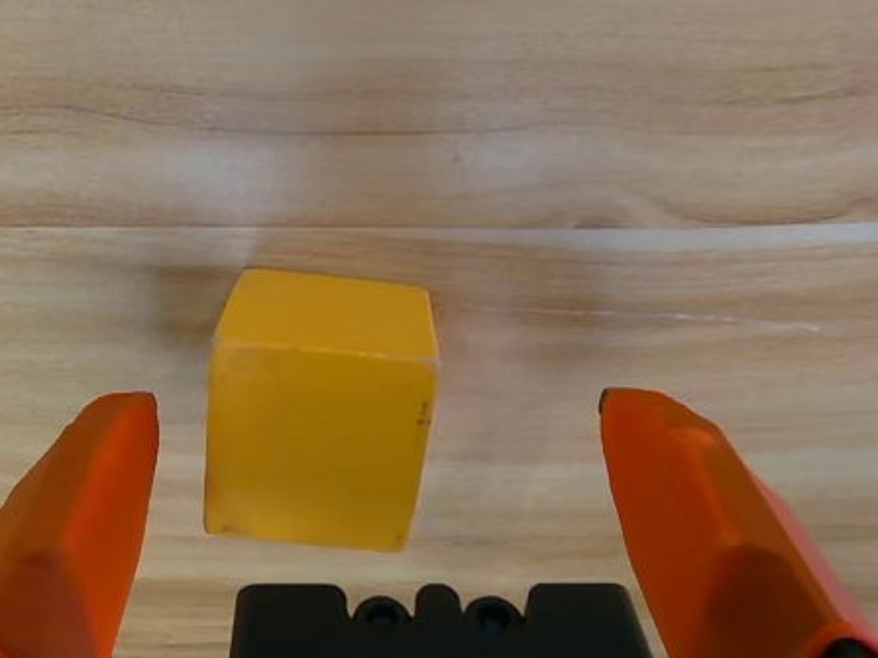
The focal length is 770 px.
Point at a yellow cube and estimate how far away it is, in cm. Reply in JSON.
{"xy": [317, 407], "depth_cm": 13.1}
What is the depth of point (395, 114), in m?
0.147
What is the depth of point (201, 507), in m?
0.187
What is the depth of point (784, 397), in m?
0.173
